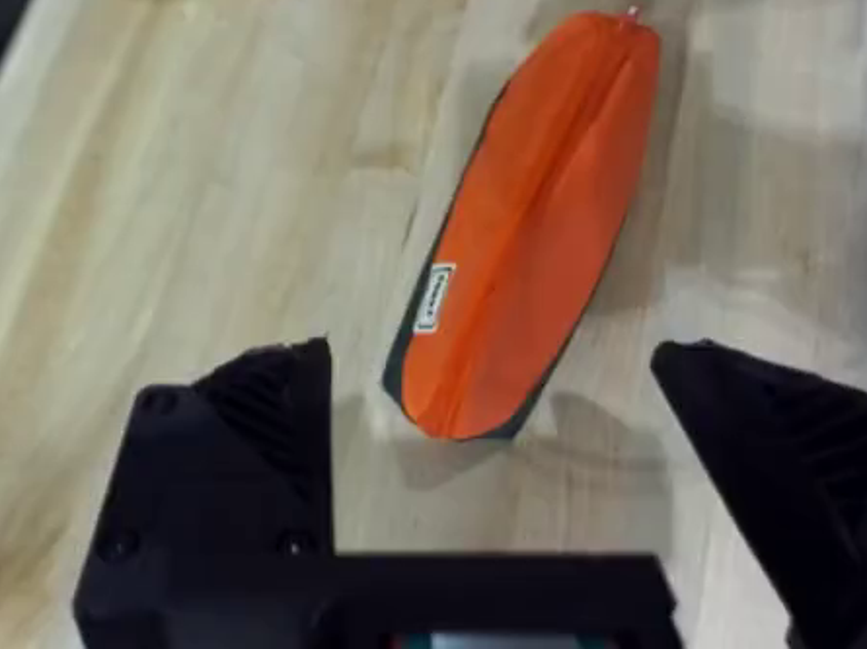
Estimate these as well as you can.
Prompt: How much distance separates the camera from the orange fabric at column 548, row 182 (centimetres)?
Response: 33.0 centimetres

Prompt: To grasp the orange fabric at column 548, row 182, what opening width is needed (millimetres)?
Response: 82 millimetres

